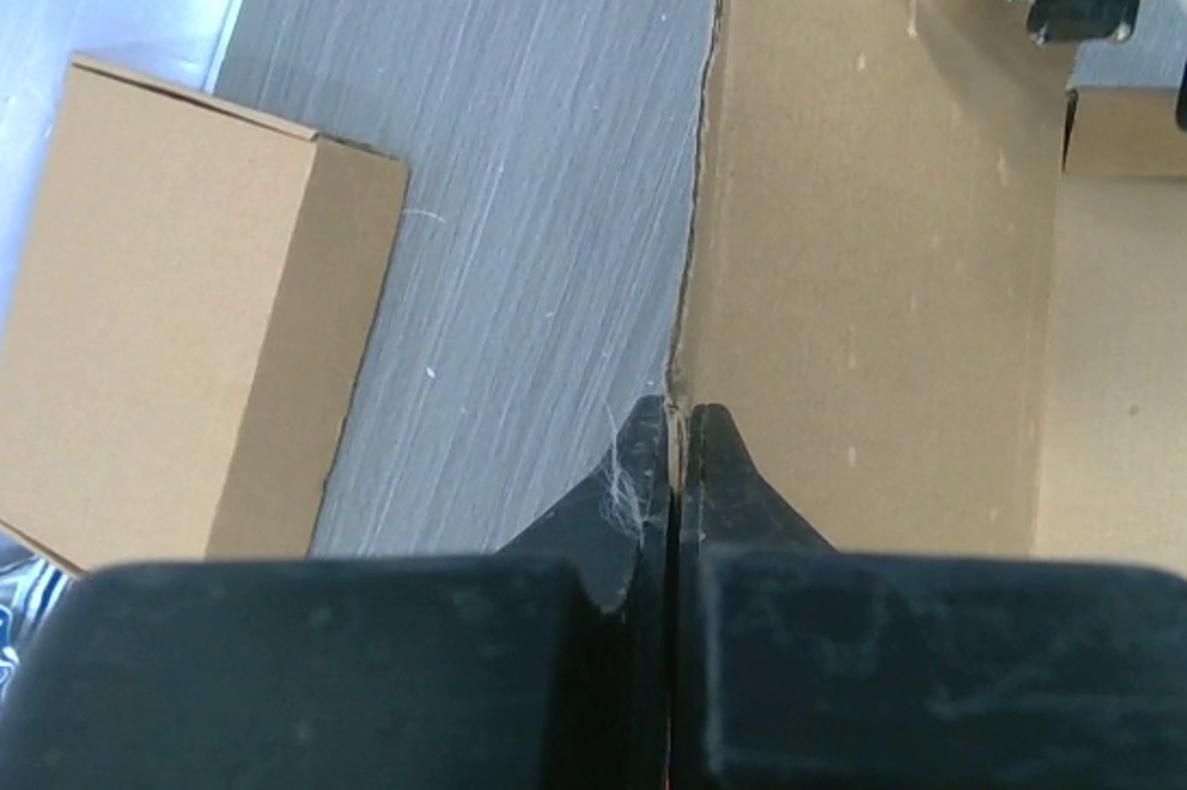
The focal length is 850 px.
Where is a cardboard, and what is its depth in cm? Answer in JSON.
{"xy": [209, 246], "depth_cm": 41.6}
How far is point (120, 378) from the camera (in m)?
0.433
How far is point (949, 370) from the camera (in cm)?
25.6
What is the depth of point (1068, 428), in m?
0.341
